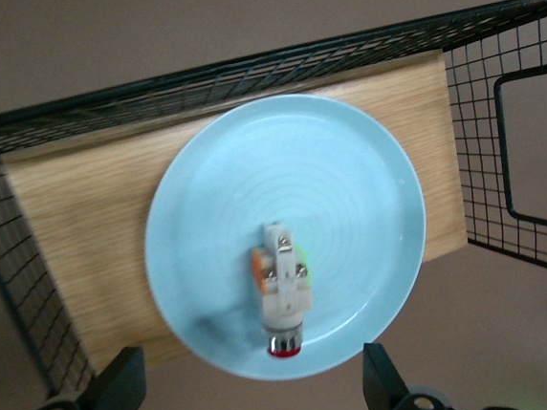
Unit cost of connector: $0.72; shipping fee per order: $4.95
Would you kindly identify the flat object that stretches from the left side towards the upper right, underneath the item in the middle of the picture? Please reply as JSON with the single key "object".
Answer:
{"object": "wooden board"}
Estimate depth: pixel 520,126. A rough figure will do.
Answer:
0.48 metres
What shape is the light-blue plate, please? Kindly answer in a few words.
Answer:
Round
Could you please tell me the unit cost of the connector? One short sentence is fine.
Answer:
The connector's unit cost is $0.72.
How far from the camera would you say the light-blue plate at 286,200 is? A rough figure will do.
Answer:
0.25 metres
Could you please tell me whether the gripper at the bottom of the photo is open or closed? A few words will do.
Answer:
It is open
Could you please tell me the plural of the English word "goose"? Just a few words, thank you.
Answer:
Geese
